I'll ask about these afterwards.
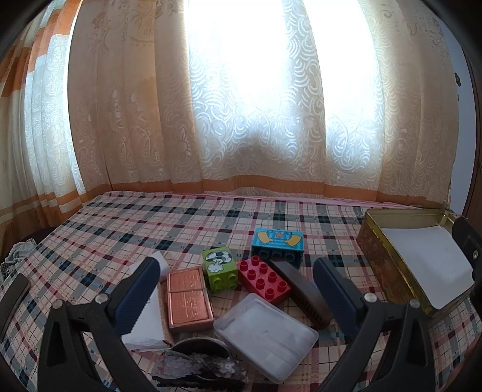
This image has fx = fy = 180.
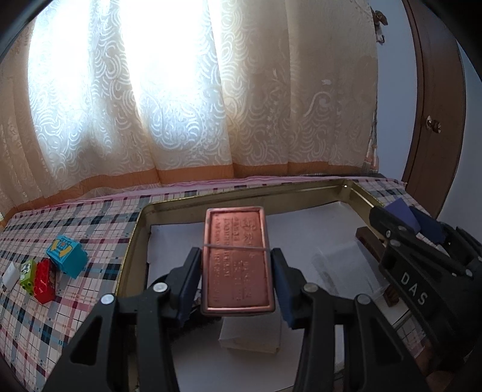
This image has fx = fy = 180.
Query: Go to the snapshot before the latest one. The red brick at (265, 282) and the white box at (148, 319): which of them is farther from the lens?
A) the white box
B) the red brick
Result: B)
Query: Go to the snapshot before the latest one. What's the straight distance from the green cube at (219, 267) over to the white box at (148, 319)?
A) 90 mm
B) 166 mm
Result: A)
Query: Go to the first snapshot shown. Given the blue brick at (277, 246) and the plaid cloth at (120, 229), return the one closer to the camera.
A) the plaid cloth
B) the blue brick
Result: B)
